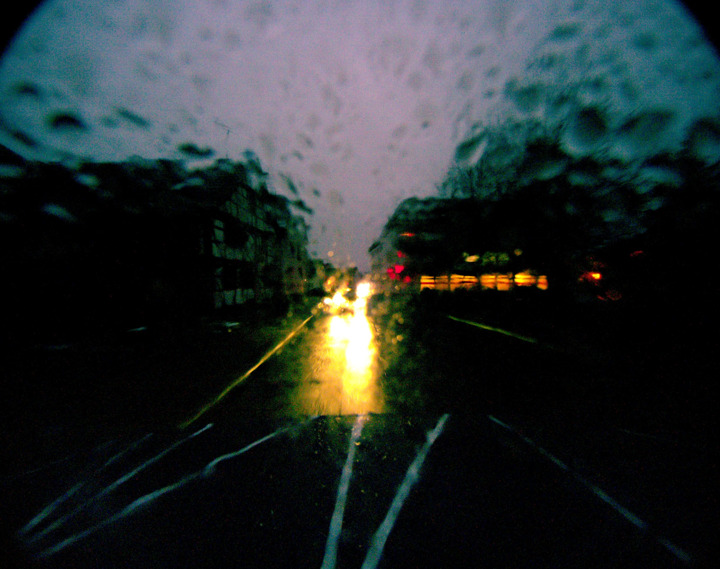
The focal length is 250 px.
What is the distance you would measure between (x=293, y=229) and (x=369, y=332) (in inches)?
656

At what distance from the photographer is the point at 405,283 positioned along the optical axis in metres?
36.1

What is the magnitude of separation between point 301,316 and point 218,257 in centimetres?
505

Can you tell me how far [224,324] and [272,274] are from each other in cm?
949

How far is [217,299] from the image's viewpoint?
38.9 ft

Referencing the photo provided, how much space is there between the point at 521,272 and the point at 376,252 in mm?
28986

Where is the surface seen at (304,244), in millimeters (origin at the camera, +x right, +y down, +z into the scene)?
(-6067, -4494, 26745)

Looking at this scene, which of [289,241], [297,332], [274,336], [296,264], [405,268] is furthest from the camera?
[405,268]

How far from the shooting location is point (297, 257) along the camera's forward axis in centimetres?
2407

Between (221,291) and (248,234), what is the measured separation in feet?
14.0

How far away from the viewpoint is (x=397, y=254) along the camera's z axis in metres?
34.3

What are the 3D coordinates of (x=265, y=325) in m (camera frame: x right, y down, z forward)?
(-4.07, 1.63, 10.74)

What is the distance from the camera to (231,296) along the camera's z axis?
42.6ft

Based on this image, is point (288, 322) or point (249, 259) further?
point (249, 259)

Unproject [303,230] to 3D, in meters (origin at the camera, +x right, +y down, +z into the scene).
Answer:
(-6.07, -5.97, 26.52)

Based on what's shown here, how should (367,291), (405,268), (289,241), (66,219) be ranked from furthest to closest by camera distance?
(367,291) > (405,268) > (289,241) > (66,219)

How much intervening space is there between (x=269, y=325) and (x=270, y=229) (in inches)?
368

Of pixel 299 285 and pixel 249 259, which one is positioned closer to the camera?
pixel 249 259

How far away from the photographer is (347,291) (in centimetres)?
1635

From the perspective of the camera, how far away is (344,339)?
796 centimetres

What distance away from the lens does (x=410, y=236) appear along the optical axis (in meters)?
40.8

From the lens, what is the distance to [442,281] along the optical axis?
35595mm

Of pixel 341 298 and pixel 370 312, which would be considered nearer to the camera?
pixel 370 312
